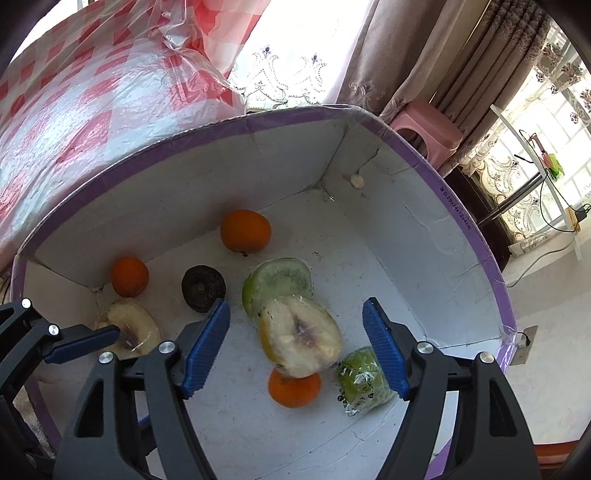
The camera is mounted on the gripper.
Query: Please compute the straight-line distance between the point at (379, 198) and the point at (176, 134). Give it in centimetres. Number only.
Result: 18.0
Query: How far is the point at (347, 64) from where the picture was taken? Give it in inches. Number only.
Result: 27.2
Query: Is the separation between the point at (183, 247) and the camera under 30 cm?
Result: Yes
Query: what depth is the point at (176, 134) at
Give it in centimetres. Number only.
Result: 11.5
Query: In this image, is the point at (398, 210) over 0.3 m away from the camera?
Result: No
